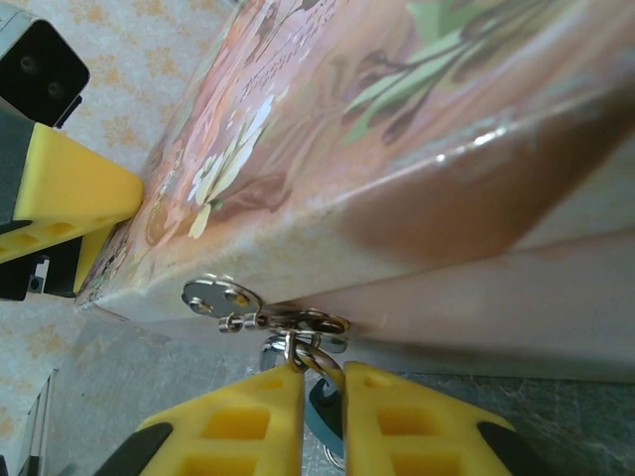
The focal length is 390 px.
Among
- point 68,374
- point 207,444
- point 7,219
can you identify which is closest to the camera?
point 207,444

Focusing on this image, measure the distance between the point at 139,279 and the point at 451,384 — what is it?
0.294ft

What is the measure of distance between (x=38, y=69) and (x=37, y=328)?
0.566m

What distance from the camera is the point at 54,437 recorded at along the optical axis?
1.430ft

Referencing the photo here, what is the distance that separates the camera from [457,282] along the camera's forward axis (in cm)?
5.1

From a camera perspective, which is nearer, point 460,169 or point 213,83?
point 460,169

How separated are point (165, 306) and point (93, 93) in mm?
664

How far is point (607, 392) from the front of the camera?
0.084m

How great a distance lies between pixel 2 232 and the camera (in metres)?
0.123

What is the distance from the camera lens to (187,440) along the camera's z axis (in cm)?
6.0

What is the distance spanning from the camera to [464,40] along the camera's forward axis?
0.110 ft

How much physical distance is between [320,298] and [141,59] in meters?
0.722

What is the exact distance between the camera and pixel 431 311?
0.210 ft

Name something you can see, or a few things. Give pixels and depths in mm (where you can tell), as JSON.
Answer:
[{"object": "pink tin", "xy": [396, 149], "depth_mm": 34}, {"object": "grey table", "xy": [557, 416], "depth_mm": 89}, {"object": "metal ring", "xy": [309, 349]}, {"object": "hasp", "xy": [219, 297], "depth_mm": 71}, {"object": "blue padlock", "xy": [323, 423], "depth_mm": 100}]

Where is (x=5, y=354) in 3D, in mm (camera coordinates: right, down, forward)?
(-483, 183, 588)

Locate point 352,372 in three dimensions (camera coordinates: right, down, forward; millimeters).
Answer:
(7, 29, 83)

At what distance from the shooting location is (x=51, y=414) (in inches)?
19.75

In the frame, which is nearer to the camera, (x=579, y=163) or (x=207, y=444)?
(x=579, y=163)
